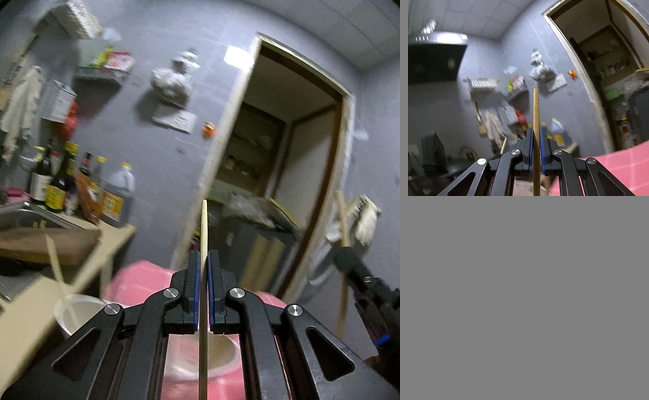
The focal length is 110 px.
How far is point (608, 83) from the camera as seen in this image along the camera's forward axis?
61.20 inches

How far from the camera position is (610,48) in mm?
1438

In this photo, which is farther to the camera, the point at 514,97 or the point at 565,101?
the point at 514,97

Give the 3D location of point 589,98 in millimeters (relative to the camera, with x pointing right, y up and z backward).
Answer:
(429, 3, -687)

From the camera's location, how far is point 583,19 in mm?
1294

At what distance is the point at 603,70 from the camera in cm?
159.3

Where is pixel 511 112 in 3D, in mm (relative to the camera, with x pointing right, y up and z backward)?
(-167, -141, -1042)

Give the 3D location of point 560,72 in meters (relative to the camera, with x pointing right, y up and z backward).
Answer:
(0.254, 0.203, -0.833)

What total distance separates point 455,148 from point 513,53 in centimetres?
114.2

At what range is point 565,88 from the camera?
2.669 ft

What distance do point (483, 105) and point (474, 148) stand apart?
0.404 metres

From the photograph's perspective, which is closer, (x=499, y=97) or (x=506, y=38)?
(x=499, y=97)

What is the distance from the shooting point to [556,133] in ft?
2.568

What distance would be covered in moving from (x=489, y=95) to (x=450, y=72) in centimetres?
45.6

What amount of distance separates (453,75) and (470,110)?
1.111 ft

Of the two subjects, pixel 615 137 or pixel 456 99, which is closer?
pixel 456 99

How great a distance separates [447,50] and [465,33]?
35.64 inches

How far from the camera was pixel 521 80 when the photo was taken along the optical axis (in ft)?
3.541

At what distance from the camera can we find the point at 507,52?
130.5cm

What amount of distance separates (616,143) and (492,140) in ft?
5.655

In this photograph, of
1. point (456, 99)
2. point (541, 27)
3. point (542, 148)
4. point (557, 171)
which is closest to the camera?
point (557, 171)

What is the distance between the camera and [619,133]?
1.279 metres

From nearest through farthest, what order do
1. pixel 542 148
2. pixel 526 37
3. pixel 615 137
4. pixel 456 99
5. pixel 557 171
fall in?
pixel 557 171, pixel 542 148, pixel 456 99, pixel 526 37, pixel 615 137
